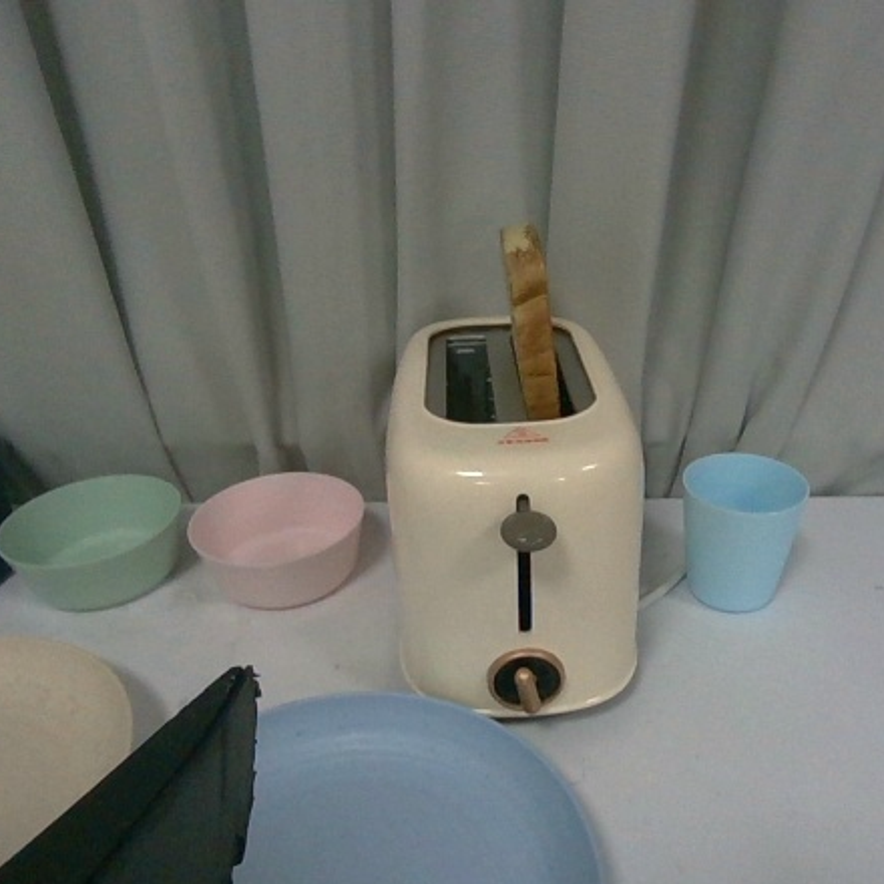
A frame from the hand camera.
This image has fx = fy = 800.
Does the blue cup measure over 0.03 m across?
Yep
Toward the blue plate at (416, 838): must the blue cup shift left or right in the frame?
left
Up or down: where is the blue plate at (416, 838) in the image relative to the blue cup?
down
